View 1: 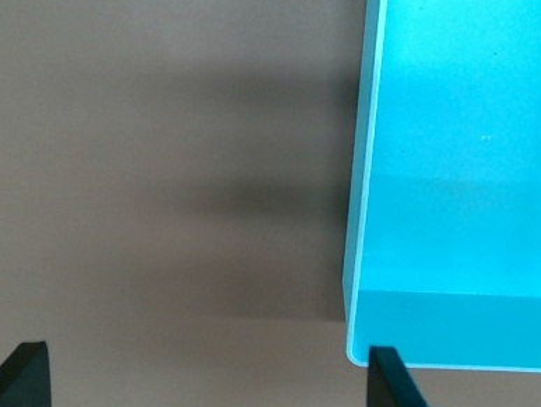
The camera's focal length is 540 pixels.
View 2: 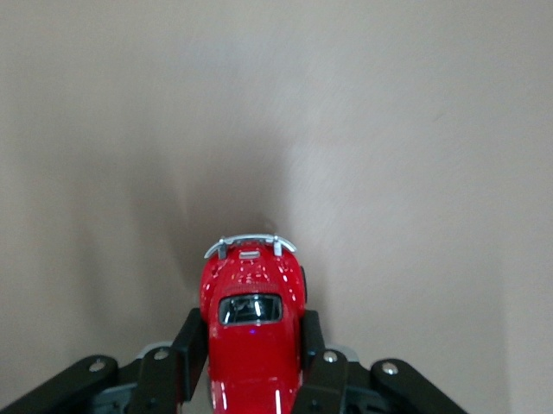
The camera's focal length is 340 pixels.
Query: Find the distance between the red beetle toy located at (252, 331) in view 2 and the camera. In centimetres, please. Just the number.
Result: 12.8
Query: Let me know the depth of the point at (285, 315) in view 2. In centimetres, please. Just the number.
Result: 13.0
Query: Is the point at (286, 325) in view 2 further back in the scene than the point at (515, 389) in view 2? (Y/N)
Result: N
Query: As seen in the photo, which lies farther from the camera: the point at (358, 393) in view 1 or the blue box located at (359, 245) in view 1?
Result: point at (358, 393) in view 1
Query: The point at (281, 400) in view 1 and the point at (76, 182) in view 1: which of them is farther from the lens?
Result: point at (281, 400) in view 1
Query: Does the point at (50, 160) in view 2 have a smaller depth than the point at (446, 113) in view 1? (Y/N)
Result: Y
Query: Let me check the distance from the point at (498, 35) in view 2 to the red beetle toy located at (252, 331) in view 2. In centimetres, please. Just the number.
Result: 19.2
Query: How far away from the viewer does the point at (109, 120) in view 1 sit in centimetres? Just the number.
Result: 46.4
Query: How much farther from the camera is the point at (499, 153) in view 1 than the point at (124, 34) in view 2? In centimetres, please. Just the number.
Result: 32.0
